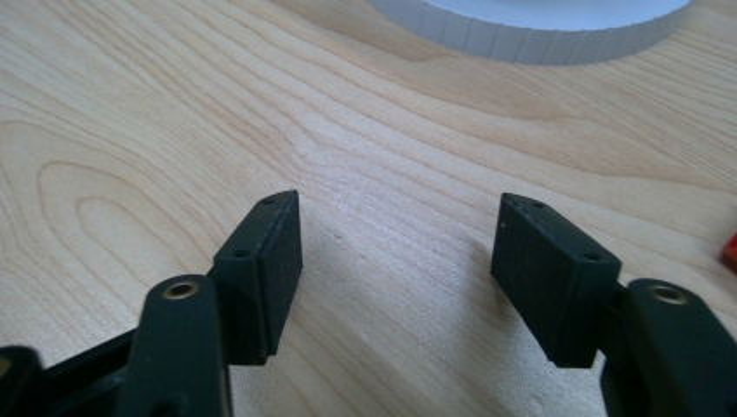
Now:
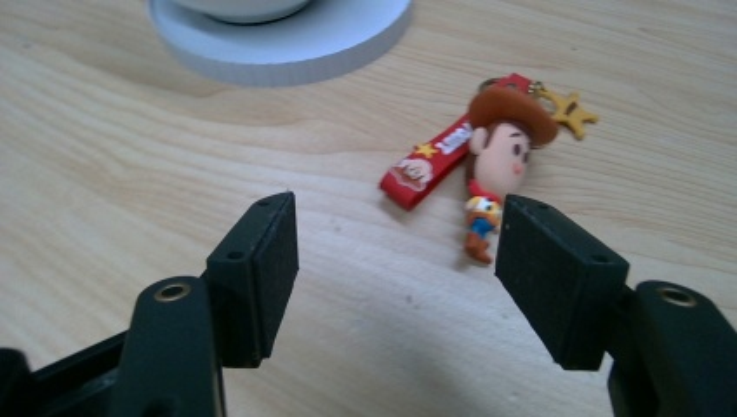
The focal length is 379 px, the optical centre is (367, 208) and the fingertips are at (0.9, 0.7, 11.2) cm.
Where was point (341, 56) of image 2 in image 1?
[625, 33]
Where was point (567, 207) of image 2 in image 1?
out of view
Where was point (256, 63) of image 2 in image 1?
[508, 25]
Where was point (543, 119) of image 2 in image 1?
out of view
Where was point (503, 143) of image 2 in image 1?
out of view
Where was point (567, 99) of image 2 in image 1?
out of view
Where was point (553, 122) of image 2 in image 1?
out of view
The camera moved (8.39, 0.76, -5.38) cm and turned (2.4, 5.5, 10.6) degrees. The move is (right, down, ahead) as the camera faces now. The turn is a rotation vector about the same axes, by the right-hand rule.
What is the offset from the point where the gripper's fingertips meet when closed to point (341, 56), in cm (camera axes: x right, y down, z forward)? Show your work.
Match in image 1: (625, 33)
Lens distortion: small
Corrected for the turn = (625, 33) rotated by (-2.4, -5.5, -10.6) degrees = (539, 23)
Shift in x = 539 - 341 = 198 px
Pixels from centre = 539 - 367 = 172 px
Depth = (focal length * move right - pixels from centre * move ahead) / shift = (379 * 8.39 - 172 * (-5.38)) / 198 = (3179.81 - (-925.36)) / 198 = 4105.17 / 198 = 20.7 cm
Right of the camera = (x - centre x) * depth / focal length = (341 - 367) * 20.7 / 379 = -1.4 cm
Down from the camera = (y - centre y) * depth / focal length = (56 - 208) * 20.7 / 379 = -8.3 cm
Offset = (right, down, depth) - fingertips = (-1.4, -8.3, 20.7) - (0.9, 0.7, 11.2) = (-2.3, -9.0, 9.5) cm
Between the fingers? no
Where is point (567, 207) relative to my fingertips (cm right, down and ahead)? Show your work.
Match in image 1: out of view, so can't triangulate
Depth ~ 16.8 cm
Right of the camera = (x - centre x) * depth / focal length = (567 - 367) * 16.8 / 379 = 8.9 cm
Down from the camera = (y - centre y) * depth / focal length = (207 - 208) * 16.8 / 379 = 0.0 cm
Offset = (right, down, depth) - fingertips = (8.9, 0.0, 16.8) - (0.9, 0.7, 11.2) = (8.0, -0.7, 5.6) cm
Between the fingers? no
